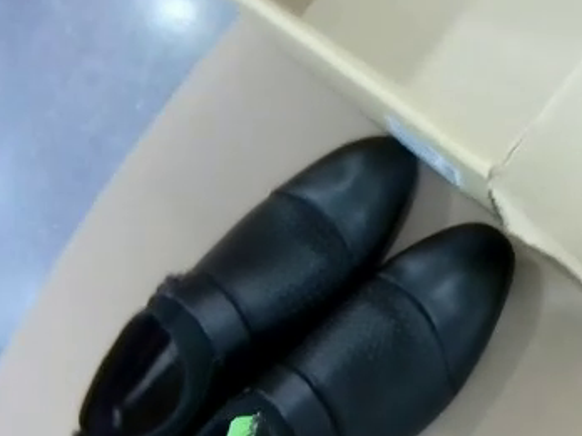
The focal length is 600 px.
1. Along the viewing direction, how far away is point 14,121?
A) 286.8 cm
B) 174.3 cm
B
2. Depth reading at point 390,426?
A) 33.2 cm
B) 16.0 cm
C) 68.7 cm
A
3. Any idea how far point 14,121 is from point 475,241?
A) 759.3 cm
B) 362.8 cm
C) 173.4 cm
C
